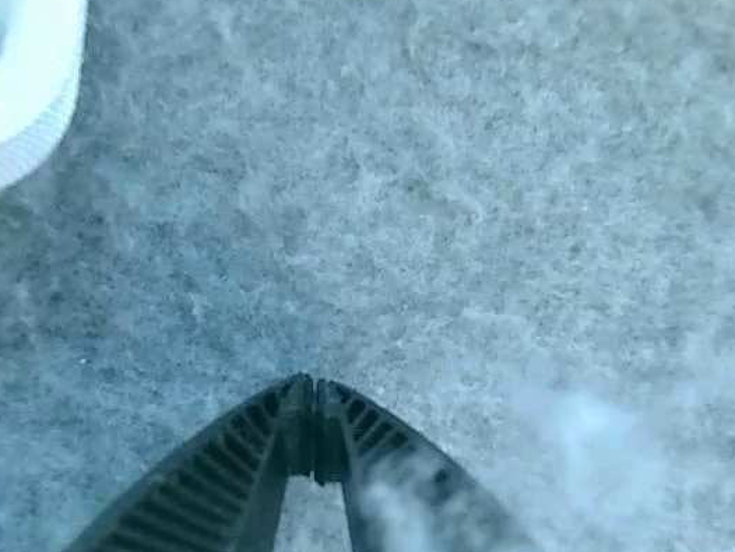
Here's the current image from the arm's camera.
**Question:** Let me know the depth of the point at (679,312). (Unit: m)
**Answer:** 0.148 meters from the camera.

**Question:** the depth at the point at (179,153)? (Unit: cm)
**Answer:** It's about 14.2 centimeters away.

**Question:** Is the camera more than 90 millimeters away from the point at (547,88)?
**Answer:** Yes

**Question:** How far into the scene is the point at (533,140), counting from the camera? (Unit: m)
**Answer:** 0.150 meters.

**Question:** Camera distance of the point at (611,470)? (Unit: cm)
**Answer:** 14.1 centimeters or so.

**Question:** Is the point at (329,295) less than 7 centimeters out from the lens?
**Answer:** No

